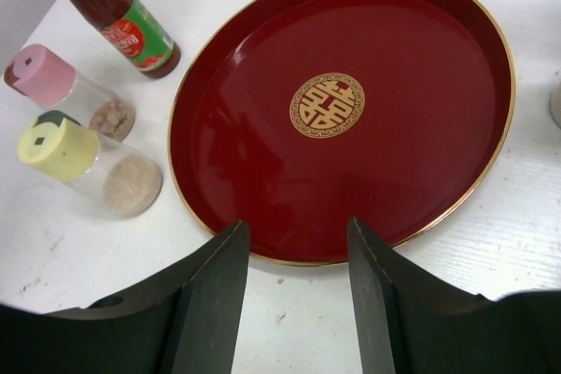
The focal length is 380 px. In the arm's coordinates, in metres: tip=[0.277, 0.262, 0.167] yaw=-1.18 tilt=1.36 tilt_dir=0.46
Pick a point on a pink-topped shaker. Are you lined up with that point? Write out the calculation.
Pink-topped shaker: at (37, 73)
Where the gripper would land if it went straight down: (366, 294)
Gap right in the image: about -0.253 m
Gap up in the image: about 0.183 m
Image right, in the arm's axes = (cos(yaw), sin(yaw)) = (cos(-1.18), sin(-1.18)) = (0.381, -0.925)
Image up, in the arm's axes = (-sin(yaw), cos(yaw)) = (0.925, 0.381)
Move = gap right * image right + gap up * image up = -0.253 * (0.381, -0.925) + 0.183 * (0.925, 0.381) = (0.073, 0.304) m
New position = tip + move = (0.277, 0.262) + (0.073, 0.304) = (0.350, 0.566) m
Length of the move = sqrt(0.073^2 + 0.304^2) = 0.313 m
Lined up (within 0.02 m)? 0.313 >= 0.02, so no
